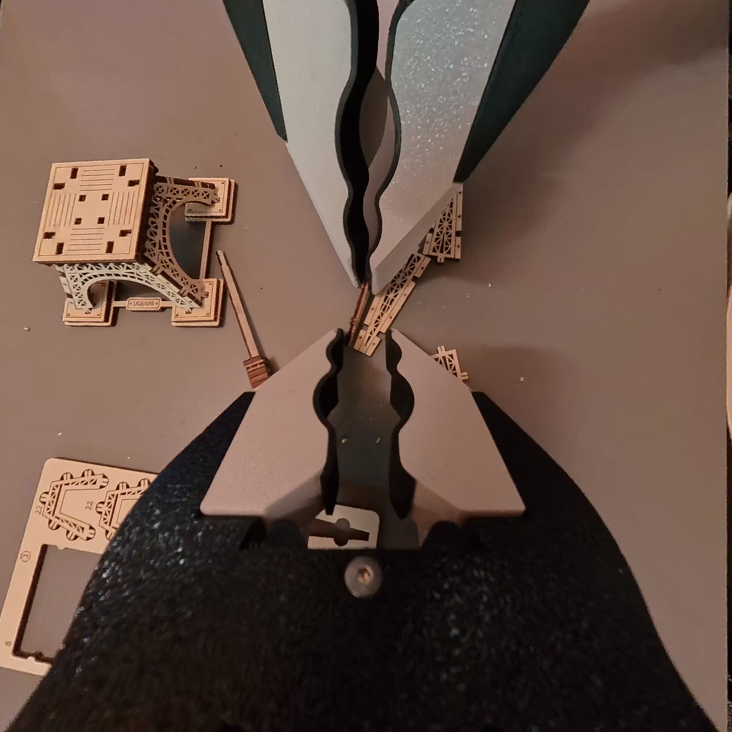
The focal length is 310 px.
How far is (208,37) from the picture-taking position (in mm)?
189

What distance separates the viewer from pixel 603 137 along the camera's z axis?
16.4cm

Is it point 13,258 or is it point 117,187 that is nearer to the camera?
point 117,187

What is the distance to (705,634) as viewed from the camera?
126 mm

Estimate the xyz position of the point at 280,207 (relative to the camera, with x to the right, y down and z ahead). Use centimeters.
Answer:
(-4.7, -8.7, 16.9)

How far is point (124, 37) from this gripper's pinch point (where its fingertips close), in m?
0.247

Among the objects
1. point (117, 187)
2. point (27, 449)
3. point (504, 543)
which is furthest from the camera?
point (27, 449)

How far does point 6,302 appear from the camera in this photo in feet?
0.552

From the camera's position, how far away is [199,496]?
66mm

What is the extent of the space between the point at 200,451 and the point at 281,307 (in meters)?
0.098

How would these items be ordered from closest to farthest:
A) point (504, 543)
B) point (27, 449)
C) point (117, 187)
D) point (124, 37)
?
point (504, 543)
point (117, 187)
point (27, 449)
point (124, 37)

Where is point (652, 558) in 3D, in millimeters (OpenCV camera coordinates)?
(123, 83, 132)

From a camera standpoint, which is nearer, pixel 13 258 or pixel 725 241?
pixel 725 241

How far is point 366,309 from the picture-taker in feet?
0.515

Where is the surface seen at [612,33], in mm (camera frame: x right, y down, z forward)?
(139, -187, 173)

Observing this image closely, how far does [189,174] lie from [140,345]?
0.332 ft

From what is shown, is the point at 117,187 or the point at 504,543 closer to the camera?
the point at 504,543

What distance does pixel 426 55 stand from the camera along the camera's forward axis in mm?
75

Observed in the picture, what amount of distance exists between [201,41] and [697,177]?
0.956 feet

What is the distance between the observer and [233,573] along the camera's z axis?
0.165 feet

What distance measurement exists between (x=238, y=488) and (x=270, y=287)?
11.8 cm

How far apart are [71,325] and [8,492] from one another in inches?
3.43

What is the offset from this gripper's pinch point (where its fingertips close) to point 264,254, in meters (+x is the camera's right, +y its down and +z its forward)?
(-0.054, -0.045, 0.012)

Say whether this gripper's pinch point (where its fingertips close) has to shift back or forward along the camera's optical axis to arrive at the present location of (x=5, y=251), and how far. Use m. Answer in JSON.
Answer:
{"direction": "forward", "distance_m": 0.021}

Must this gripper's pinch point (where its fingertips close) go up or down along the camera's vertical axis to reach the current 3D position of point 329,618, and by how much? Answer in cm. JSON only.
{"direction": "down", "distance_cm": 5.2}

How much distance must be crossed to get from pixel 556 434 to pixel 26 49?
1.271ft

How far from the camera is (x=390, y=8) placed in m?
0.186
